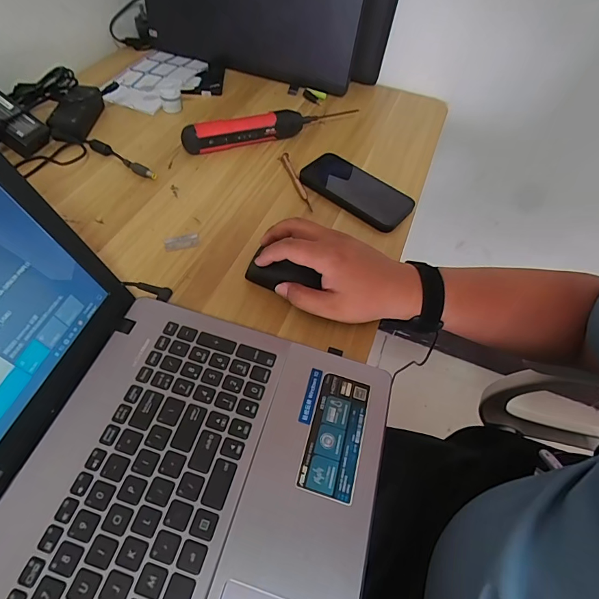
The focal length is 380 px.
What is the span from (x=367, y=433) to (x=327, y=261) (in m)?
0.154

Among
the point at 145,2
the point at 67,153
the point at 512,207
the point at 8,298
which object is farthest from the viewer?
the point at 512,207

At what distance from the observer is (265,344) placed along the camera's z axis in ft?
1.148

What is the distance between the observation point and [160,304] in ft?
1.186

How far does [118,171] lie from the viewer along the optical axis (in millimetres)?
500

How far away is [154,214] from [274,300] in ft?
0.623

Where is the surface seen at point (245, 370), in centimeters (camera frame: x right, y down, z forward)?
(-4.8, 6.2, 33.3)

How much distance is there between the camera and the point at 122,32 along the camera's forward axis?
2.205 feet

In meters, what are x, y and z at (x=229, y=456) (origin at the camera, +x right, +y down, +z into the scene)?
(-0.054, 0.120, 0.291)

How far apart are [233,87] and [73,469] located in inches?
23.96

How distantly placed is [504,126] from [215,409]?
0.637 meters

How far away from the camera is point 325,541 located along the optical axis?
267 millimetres

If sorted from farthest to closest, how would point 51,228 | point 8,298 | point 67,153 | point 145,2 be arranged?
1. point 145,2
2. point 67,153
3. point 51,228
4. point 8,298

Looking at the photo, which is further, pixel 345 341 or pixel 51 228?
pixel 345 341

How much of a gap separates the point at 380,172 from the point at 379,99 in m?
0.133

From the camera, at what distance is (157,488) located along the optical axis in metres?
0.273

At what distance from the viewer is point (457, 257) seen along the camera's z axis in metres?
0.904

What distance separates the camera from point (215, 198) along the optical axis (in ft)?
1.609

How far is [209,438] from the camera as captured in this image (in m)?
0.296

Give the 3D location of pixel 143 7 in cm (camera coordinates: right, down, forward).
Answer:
(-28.2, -52.5, 68.1)

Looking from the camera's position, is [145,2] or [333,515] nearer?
[333,515]

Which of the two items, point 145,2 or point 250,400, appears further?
point 145,2

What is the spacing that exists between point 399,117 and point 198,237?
16.05 inches
